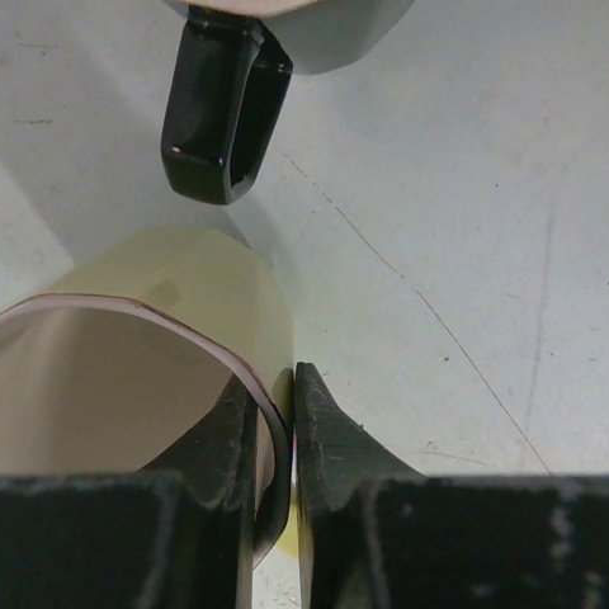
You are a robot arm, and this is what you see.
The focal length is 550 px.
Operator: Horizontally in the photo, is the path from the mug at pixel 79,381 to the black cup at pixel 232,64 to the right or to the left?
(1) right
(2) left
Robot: 1
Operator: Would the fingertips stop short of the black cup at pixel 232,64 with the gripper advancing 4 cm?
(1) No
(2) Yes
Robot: 1
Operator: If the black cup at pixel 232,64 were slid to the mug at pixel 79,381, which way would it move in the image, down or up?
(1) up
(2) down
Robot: 2
